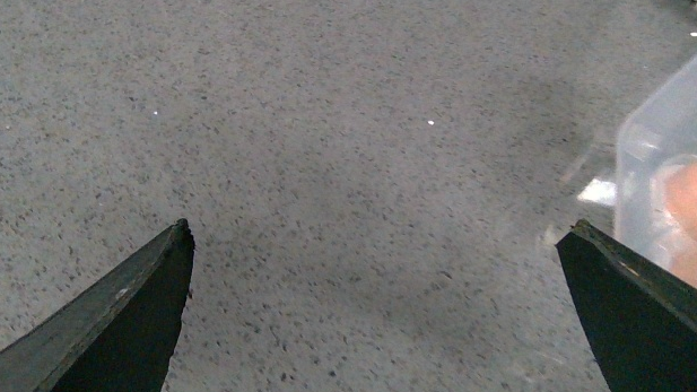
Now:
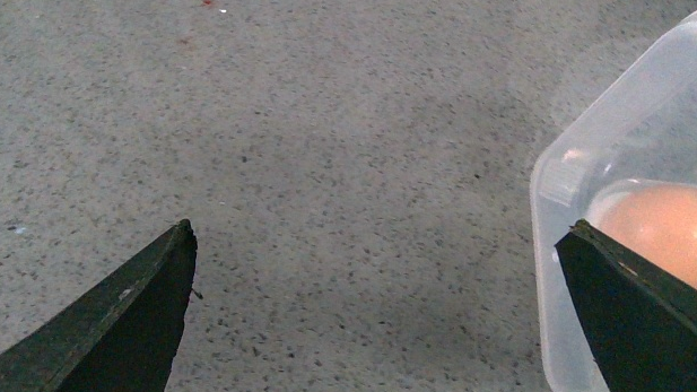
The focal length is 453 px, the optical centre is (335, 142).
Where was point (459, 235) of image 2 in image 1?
[545, 175]
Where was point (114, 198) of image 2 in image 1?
[279, 90]
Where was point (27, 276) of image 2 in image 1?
[212, 128]
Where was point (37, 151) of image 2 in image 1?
[217, 44]
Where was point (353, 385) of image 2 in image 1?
[456, 252]
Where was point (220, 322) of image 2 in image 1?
[359, 191]
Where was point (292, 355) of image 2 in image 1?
[411, 223]
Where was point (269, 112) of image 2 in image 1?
[403, 57]
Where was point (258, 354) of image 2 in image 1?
[387, 217]
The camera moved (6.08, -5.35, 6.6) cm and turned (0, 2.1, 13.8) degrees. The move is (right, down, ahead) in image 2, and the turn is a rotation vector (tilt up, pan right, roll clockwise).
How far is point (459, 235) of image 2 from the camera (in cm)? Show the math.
Same point in image 1: (545, 175)
Lens distortion: small
Corrected for the turn = (545, 175) rotated by (0, -2.1, -13.8) degrees = (527, 126)
Disparity in y = 126 − 235 = -109 px
Pixels from centre = 126 − 142 = -16 px
Depth = (focal length × move down − pixels from centre × move ahead) ÷ disparity = (453 × (-5.35) − (-16) × 6.6) ÷ (-109) = (-2423.55 − (-105.6)) ÷ (-109) = -2317.95 ÷ (-109) = 21.3 cm
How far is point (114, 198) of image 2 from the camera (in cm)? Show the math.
Same point in image 1: (279, 90)
Lens distortion: small
Corrected for the turn = (279, 90) rotated by (0, -2.1, -13.8) degrees = (251, 107)
Disparity in x = 251 − 114 = 137 px
Pixels from centre = 251 − 335 = -84 px
Depth = (focal length × move right − pixels from centre × move ahead) ÷ disparity = (453 × 6.08 − (-84) × 6.6) ÷ 137 = (2754.24 − (-554.4)) ÷ 137 = 3308.64 ÷ 137 = 24.2 cm
